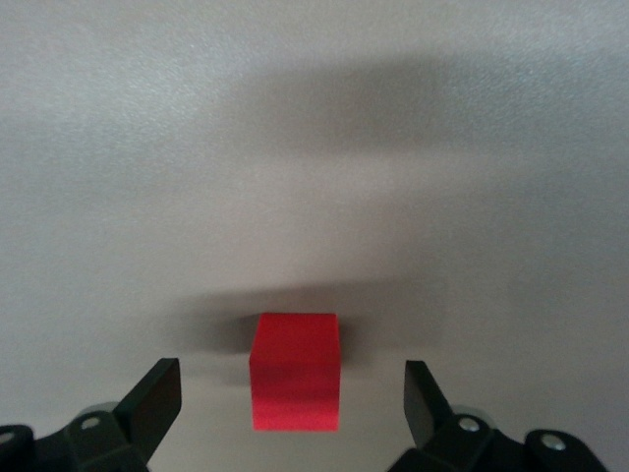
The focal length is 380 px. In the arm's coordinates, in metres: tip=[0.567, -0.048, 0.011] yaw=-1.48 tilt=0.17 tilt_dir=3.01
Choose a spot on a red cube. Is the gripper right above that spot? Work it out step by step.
Red cube: at (296, 353)
Going straight down, the gripper lands at: (293, 384)
Gap right in the image: about 0.005 m
Gap up in the image: about 0.028 m
Image right, in the arm's axes = (cos(yaw), sin(yaw)) = (cos(-1.48), sin(-1.48)) = (0.091, -0.996)
Image up, in the arm's axes = (-sin(yaw), cos(yaw)) = (0.996, 0.091)
Move = gap right * image right + gap up * image up = 0.005 * (0.091, -0.996) + 0.028 * (0.996, 0.091) = (0.028, -0.002) m
Goal = tip + move = (0.567, -0.048) + (0.028, -0.002) = (0.595, -0.050) m
Distance to move = sqrt(0.028^2 + (-0.002)^2) = 0.028 m
Lined up (within 0.02 m)? 0.028 >= 0.02, so no
